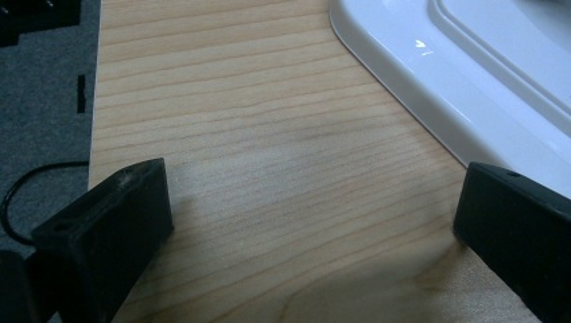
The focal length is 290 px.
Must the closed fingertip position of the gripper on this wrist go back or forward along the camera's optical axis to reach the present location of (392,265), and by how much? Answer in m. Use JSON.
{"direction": "back", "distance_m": 0.018}

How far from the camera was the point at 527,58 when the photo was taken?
0.13 m

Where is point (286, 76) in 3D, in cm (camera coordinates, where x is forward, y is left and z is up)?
(12.7, 0.0, 3.7)

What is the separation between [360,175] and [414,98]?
3.9 cm

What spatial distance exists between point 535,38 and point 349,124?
9.7cm

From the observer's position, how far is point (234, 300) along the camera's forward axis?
9.1 cm

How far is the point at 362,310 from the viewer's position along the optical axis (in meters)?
0.09

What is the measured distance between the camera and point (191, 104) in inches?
4.76

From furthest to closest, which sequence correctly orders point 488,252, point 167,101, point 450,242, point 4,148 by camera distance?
point 4,148, point 167,101, point 450,242, point 488,252

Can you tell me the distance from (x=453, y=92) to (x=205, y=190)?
0.10 m

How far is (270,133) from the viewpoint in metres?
0.12

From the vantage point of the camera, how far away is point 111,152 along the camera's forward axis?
112mm

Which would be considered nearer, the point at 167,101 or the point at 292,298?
the point at 292,298

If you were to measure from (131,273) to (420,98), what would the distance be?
11.2 centimetres

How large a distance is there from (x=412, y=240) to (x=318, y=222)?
3.2cm

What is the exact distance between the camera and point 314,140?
0.11 meters

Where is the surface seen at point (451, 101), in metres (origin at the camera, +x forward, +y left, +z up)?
(0.109, -0.062, 0.023)

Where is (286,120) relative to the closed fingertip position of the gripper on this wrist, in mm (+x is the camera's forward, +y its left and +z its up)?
(5, 9, 24)

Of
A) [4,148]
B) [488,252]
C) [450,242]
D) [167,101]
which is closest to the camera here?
[488,252]

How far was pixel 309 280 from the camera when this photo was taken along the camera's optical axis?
0.308 ft

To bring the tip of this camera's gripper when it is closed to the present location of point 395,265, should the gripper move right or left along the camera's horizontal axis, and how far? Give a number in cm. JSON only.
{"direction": "right", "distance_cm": 2.6}

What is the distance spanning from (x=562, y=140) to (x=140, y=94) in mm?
168

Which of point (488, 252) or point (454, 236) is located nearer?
point (488, 252)

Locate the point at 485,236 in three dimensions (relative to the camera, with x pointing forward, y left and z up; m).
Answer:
(0.078, -0.053, -0.020)

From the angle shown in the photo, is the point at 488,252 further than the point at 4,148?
No

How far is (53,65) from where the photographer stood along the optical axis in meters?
1.10

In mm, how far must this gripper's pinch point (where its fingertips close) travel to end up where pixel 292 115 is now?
28
